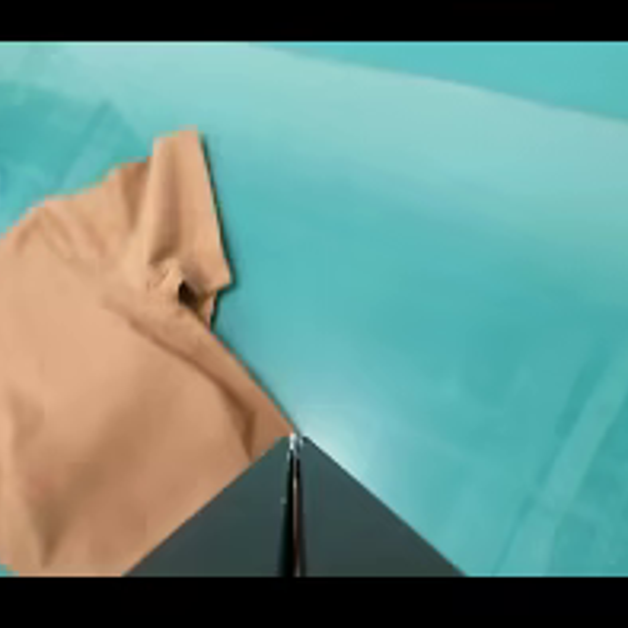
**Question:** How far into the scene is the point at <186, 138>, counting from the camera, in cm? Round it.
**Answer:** approximately 63 cm

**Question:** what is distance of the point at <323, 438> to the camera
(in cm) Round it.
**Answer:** approximately 52 cm

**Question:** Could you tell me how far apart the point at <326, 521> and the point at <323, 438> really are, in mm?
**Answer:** approximately 404 mm

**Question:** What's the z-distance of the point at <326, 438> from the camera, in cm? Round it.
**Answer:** approximately 52 cm

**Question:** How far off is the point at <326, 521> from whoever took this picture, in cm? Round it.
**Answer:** approximately 12 cm

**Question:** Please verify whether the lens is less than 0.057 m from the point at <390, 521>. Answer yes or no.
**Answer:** no

